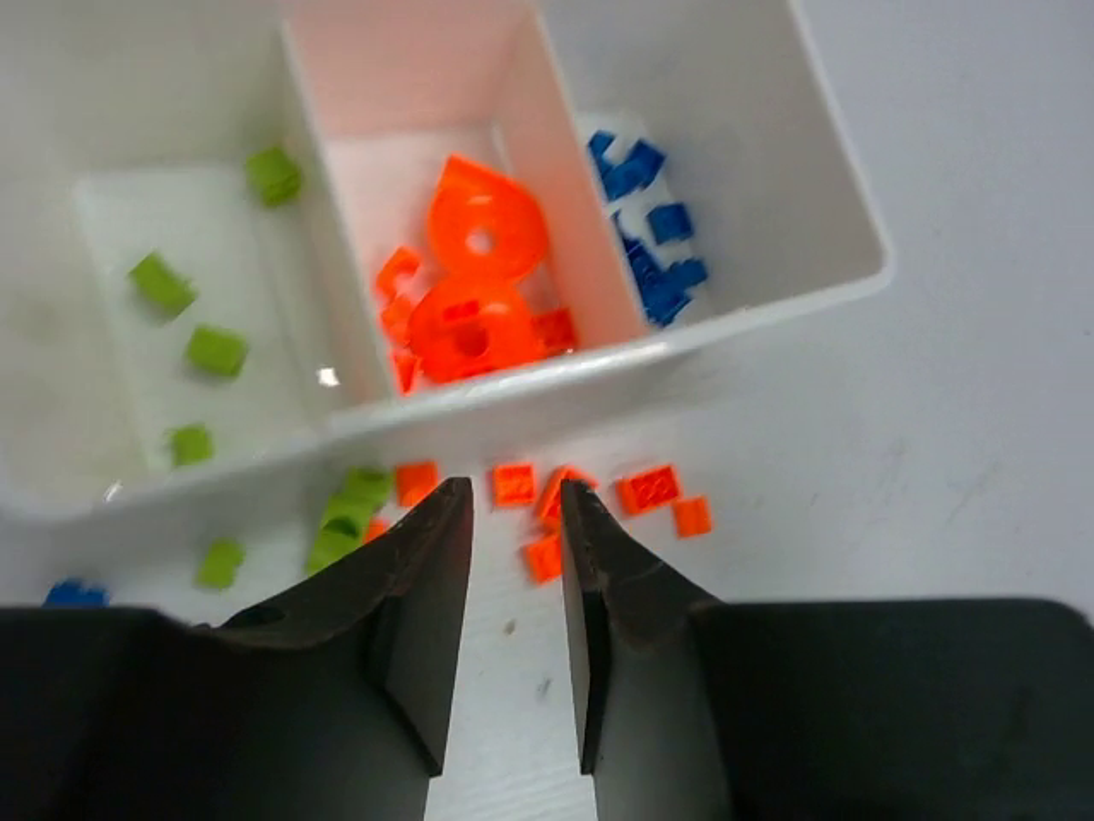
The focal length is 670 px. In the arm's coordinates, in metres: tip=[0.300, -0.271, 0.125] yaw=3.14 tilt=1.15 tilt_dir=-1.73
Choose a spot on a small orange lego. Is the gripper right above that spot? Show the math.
Small orange lego: at (416, 479)
Going straight down, the gripper lands at: (437, 529)
Gap right in the image ≈ -0.009 m
Gap up in the image ≈ 0.018 m
Image right, in the arm's axes = (cos(yaw), sin(yaw)) = (cos(3.14), sin(3.14)) = (-1.000, 0.002)
Image up, in the arm's axes = (-sin(yaw), cos(yaw)) = (-0.002, -1.000)
Move = gap right × image right + gap up × image up = -0.009 × (-1.000, 0.002) + 0.018 × (-0.002, -1.000) = (0.009, -0.018) m
Target = tip + move = (0.300, -0.271) + (0.009, -0.018) = (0.309, -0.289) m
Distance to move = √(0.009² + (-0.018)²) = 0.02012 m
Lined up (within 0.02 m)? 0.02012 ≥ 0.02, so no
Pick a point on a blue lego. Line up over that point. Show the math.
Blue lego: at (65, 590)
Going straight down, the gripper lands at: (437, 529)
Gap right in the image ≈ -0.119 m
Gap up in the image ≈ -0.022 m
Image right, in the arm's axes = (cos(yaw), sin(yaw)) = (cos(3.14), sin(3.14)) = (-1.000, 0.002)
Image up, in the arm's axes = (-sin(yaw), cos(yaw)) = (-0.002, -1.000)
Move = gap right × image right + gap up × image up = -0.119 × (-1.000, 0.002) + (-0.022) × (-0.002, -1.000) = (0.119, 0.022) m
Target = tip + move = (0.300, -0.271) + (0.119, 0.022) = (0.419, -0.249) m
Distance to move = √(0.119² + 0.022²) = 0.121 m
Lined up before moving (within 0.02 m)? 0.121 ≥ 0.02, so no
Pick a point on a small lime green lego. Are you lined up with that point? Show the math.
Small lime green lego: at (276, 178)
Going straight down, the gripper lands at: (437, 529)
Gap right in the image ≈ -0.067 m
Gap up in the image ≈ 0.124 m
Image right, in the arm's axes = (cos(yaw), sin(yaw)) = (cos(3.14), sin(3.14)) = (-1.000, 0.002)
Image up, in the arm's axes = (-sin(yaw), cos(yaw)) = (-0.002, -1.000)
Move = gap right × image right + gap up × image up = -0.067 × (-1.000, 0.002) + 0.124 × (-0.002, -1.000) = (0.067, -0.124) m
Target = tip + move = (0.300, -0.271) + (0.067, -0.124) = (0.367, -0.395) m
Distance to move = √(0.067² + (-0.124)²) = 0.141 m
Lined up (within 0.02 m)? 0.141 ≥ 0.02, so no
